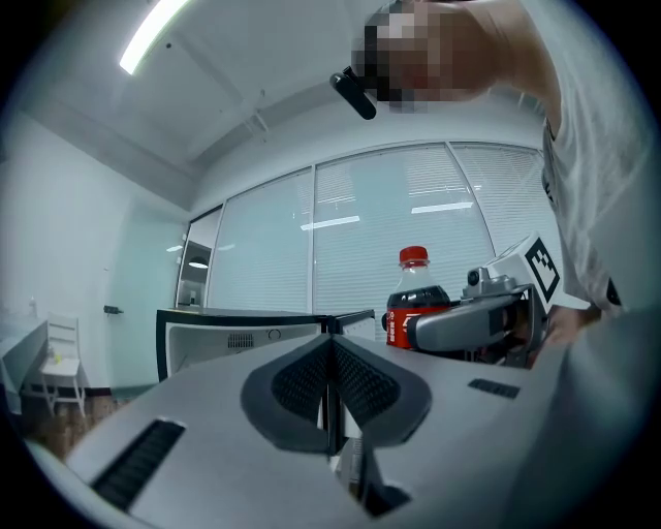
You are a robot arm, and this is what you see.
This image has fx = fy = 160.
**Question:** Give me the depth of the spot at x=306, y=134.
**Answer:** 49.1 in

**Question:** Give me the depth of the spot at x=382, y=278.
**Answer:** 31.6 in

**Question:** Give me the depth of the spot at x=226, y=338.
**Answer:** 16.9 in

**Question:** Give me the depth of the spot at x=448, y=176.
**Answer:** 32.2 in

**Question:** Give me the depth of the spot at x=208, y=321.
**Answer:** 10.6 in

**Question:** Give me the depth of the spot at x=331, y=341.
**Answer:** 3.9 in

